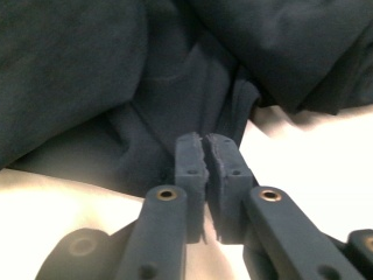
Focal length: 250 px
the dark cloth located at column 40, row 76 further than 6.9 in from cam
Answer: no
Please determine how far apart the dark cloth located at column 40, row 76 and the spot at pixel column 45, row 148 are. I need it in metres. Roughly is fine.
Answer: roughly 0.05 m
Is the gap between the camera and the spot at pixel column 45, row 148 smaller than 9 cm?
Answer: no
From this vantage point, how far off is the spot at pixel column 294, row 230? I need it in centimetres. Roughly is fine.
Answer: Its depth is about 6 cm.
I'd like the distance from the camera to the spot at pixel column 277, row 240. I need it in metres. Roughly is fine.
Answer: About 0.06 m.
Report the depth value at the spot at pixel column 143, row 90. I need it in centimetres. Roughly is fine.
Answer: The depth is 17 cm.
